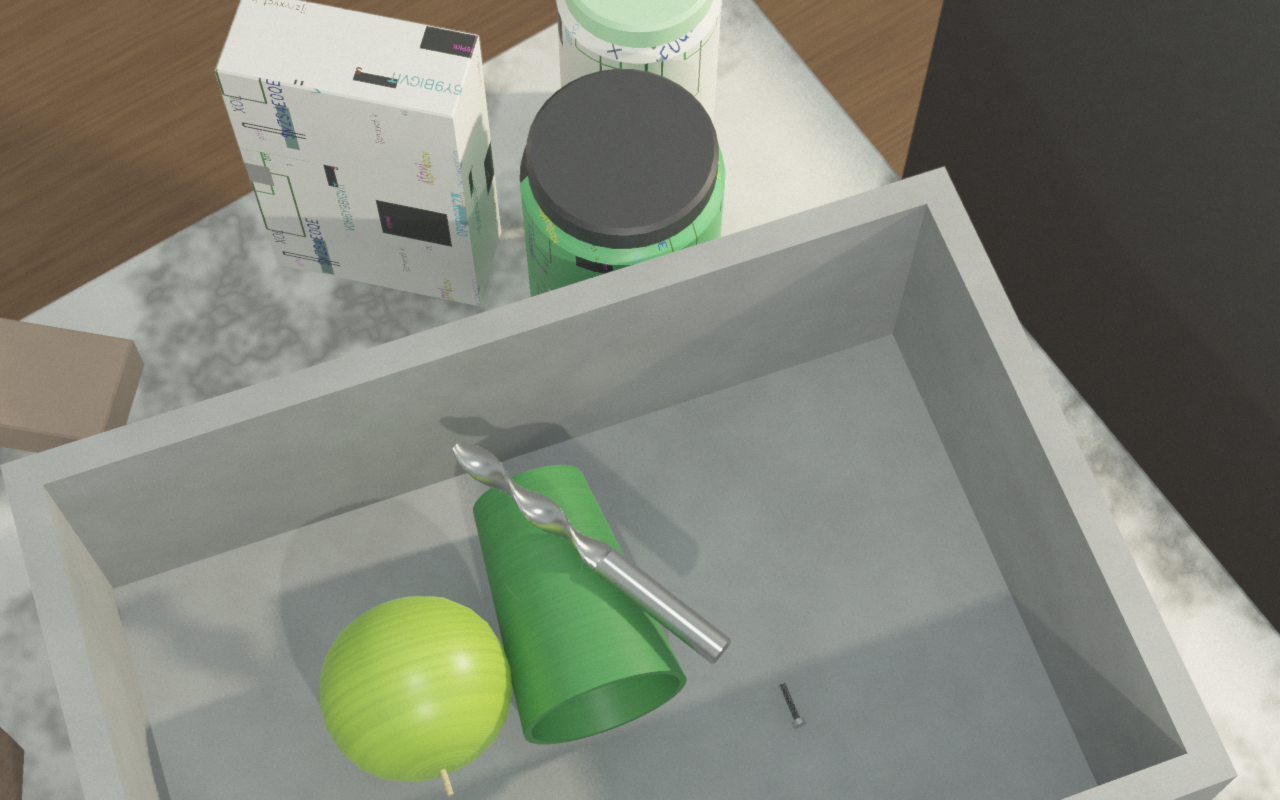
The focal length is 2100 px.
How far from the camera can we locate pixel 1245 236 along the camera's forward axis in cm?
111.2

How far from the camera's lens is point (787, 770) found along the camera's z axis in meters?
0.850

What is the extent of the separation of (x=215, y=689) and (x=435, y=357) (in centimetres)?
17.9

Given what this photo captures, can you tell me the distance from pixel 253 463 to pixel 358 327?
0.130 meters

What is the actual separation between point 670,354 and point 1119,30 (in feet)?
1.269

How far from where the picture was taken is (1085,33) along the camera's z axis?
45.03 inches

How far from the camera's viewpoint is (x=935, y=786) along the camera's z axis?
848mm

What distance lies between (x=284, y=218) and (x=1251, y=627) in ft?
1.460

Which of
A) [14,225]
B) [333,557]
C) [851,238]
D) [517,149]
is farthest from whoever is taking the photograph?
[14,225]

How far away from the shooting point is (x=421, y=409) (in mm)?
830

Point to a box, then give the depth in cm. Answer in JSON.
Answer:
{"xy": [365, 145], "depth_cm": 82.8}

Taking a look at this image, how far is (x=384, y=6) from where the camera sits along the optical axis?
204.3 cm

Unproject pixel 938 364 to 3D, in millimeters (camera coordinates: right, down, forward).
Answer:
(125, -15, 878)

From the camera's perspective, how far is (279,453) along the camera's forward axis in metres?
0.821

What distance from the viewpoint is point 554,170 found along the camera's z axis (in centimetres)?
81.0

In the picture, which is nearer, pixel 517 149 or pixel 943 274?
pixel 943 274

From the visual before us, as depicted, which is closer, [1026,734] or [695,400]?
[1026,734]

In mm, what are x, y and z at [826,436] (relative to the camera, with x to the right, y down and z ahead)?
(81, 16, 911)
